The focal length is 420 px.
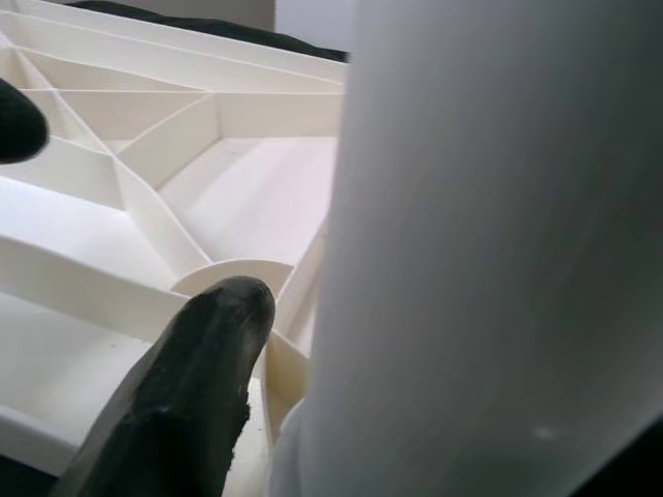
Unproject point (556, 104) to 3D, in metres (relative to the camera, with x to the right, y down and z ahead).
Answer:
(0.032, -0.020, 0.059)

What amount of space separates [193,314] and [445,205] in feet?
0.18

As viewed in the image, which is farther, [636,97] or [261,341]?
[261,341]

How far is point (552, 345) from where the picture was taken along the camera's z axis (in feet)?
0.22

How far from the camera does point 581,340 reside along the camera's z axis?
64mm

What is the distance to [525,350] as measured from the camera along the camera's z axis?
2.67 inches

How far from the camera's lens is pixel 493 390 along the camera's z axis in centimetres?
7.0

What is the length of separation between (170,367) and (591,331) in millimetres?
64

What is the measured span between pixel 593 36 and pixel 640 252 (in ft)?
0.11

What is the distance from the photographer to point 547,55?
6.3 cm

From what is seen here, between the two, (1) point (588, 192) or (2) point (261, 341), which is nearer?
(1) point (588, 192)

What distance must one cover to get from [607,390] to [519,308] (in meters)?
0.02

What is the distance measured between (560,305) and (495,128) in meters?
0.03

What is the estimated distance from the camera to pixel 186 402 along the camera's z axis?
0.197 ft

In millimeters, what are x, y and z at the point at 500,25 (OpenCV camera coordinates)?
(33, -42, 81)

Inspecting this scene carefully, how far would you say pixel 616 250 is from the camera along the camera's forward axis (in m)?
0.06

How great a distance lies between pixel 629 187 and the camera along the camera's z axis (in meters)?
0.06

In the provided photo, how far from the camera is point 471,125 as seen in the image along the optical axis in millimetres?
82

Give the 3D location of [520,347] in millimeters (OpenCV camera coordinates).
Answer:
(31, 17, 68)
